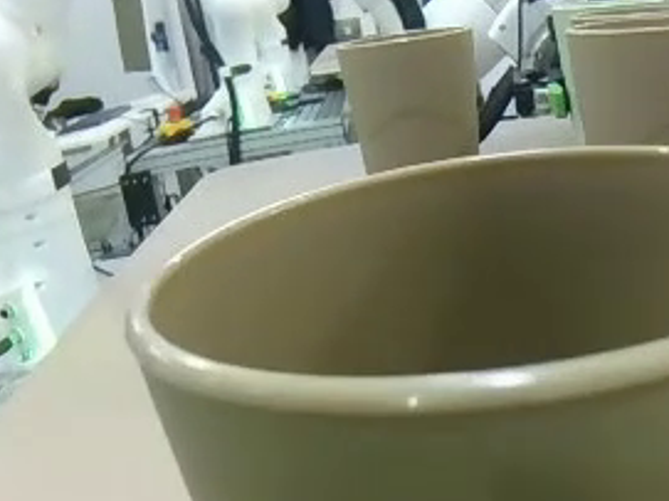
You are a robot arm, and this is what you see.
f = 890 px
What's the extra depth of pixel (53, 482) beyond pixel (527, 314)?
Answer: About 280 mm
What's the extra depth of pixel (245, 124) beyond pixel (361, 403)?
Answer: About 2471 mm
What's the extra depth of pixel (124, 70) beyond pixel (77, 287)?
Answer: About 2489 mm
What's the extra depth of pixel (174, 339) beyond the tan-brown cup located at (507, 462)?
Answer: About 36 mm
Estimate the distance that separates pixel (124, 70) and the tan-brown cup located at (507, 462).
Answer: About 3597 mm
How far do you reckon pixel (527, 314) is from pixel (174, 339)?
Answer: About 62 mm
